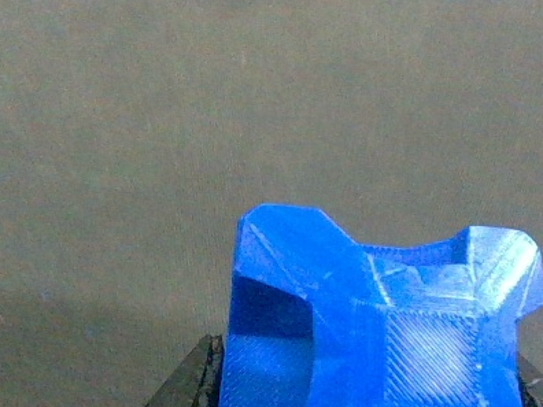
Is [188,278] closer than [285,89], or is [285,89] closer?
[188,278]

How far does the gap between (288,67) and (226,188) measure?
0.310 feet

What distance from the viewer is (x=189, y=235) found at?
263mm

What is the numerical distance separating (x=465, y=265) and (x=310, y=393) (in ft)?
0.09

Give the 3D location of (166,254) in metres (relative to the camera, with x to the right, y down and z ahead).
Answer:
(-0.048, 0.023, 0.257)

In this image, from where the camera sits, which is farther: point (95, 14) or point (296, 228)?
point (95, 14)

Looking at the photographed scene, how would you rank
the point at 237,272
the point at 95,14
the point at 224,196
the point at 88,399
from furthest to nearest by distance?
1. the point at 95,14
2. the point at 224,196
3. the point at 88,399
4. the point at 237,272

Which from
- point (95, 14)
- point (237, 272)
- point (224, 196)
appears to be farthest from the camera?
point (95, 14)

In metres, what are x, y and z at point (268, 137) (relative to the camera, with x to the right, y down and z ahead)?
(-0.002, -0.035, 0.297)

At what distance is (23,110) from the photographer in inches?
11.80

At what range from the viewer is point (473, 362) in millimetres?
66

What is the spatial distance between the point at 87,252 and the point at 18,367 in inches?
2.20

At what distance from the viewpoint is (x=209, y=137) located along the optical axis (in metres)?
0.29

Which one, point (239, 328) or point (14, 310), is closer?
point (239, 328)

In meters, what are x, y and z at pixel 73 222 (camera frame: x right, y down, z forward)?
(-0.093, 0.009, 0.263)

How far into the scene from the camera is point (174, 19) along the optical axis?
34.7cm

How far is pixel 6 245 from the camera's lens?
0.26 meters

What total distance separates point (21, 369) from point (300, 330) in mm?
193

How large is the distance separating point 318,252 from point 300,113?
24.3cm

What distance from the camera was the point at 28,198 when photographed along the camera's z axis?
27.0 centimetres

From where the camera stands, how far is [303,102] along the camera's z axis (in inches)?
12.32

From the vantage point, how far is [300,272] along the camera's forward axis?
70 millimetres

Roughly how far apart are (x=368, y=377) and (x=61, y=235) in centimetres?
22.5
